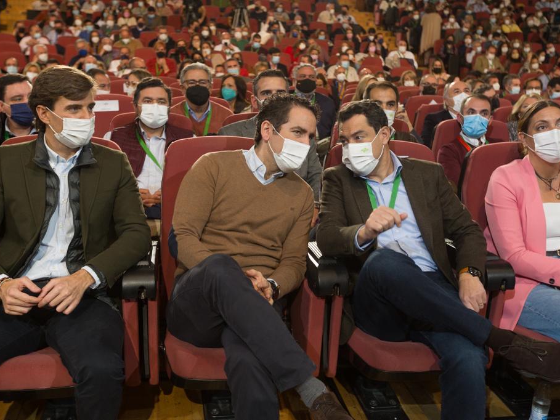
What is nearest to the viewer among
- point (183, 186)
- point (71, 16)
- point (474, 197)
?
point (183, 186)

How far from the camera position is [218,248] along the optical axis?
1.87 meters

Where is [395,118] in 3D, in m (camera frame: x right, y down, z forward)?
(0.74, -0.58, 3.76)

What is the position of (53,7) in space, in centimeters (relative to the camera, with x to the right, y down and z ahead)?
(-411, -368, 1060)

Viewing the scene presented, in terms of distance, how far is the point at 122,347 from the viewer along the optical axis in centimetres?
166

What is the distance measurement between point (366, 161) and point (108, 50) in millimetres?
7864

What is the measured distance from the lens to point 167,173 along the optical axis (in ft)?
6.59

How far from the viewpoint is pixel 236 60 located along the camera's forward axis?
745 cm

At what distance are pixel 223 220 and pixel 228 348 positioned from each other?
0.47 metres

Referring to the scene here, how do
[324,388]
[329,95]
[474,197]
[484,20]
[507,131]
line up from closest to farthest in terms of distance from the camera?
[324,388], [474,197], [507,131], [329,95], [484,20]

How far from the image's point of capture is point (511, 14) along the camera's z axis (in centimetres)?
1365

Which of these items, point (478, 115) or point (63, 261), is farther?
point (478, 115)

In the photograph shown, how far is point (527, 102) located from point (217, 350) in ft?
8.95

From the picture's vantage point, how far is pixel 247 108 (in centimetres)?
421

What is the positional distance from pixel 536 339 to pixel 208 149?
1243 mm

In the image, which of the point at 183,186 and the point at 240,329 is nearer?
the point at 240,329

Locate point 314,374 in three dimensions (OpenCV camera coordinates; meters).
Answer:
(0.09, 0.44, 1.58)

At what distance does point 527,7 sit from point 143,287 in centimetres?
1487

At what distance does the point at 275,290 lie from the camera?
1.74 metres

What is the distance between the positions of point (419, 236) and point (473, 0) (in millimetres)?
13575

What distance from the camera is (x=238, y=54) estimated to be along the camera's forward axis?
8.56 meters

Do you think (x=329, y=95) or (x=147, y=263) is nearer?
(x=147, y=263)

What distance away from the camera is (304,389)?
4.96 ft
